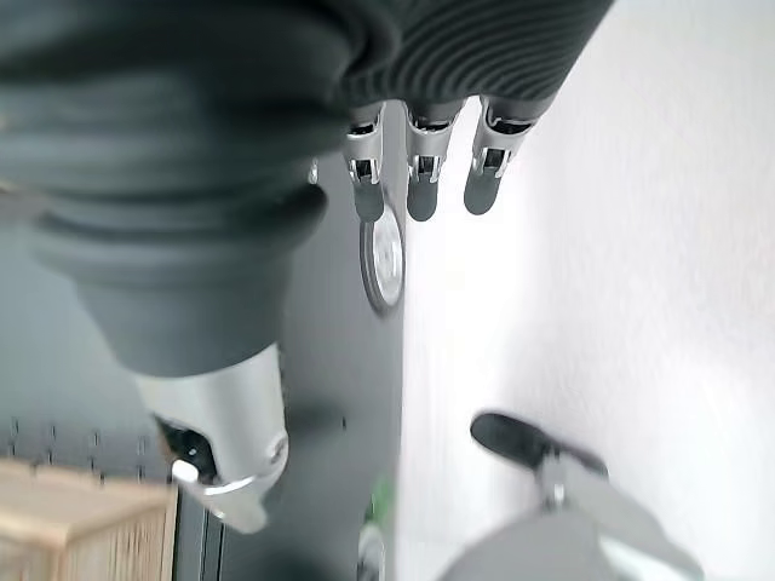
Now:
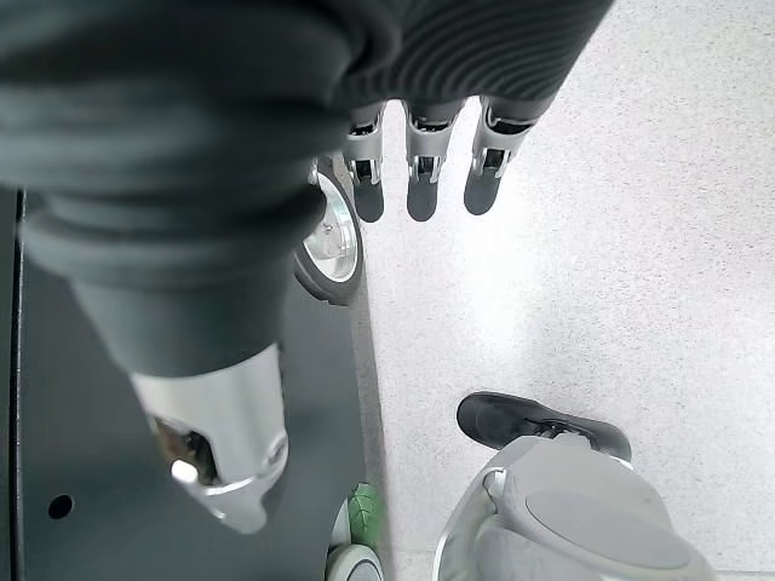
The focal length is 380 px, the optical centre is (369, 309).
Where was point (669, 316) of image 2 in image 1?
[655, 371]
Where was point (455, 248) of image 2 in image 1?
[488, 284]
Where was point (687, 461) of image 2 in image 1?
[652, 488]
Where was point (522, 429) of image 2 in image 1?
[528, 446]
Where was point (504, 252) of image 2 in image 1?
[529, 295]
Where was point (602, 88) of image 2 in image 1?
[630, 176]
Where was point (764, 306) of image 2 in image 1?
[728, 375]
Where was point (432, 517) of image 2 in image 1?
[436, 511]
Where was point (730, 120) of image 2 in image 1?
[725, 224]
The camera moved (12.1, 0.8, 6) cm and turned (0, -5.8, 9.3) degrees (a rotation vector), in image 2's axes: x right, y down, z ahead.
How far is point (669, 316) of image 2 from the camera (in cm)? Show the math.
Match in image 1: (655, 371)
Lens distortion: small
Corrected for the turn = (655, 371) rotated by (0, 5.8, -9.3) degrees = (727, 322)
Disparity in x = 727 − 669 = 58 px
Pixels from centre = 727 − 369 = 358 px
Depth = (focal length × move right − pixels from centre × move ahead) ÷ disparity = (380 × 12.1 − 358 × 6) ÷ 58 = (4598 − 2148) ÷ 58 = 2450 ÷ 58 = 42.2 cm
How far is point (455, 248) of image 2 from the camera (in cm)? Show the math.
Match in image 1: (488, 284)
Lens distortion: small
Corrected for the turn = (488, 284) rotated by (0, 5.8, -9.3) degrees = (526, 260)
Disparity in x = 526 − 455 = 71 px
Pixels from centre = 526 − 369 = 157 px
Depth = (focal length × move right − pixels from centre × move ahead) ÷ disparity = (380 × 12.1 − 157 × 6) ÷ 71 = (4598 − 942) ÷ 71 = 3656 ÷ 71 = 51.5 cm
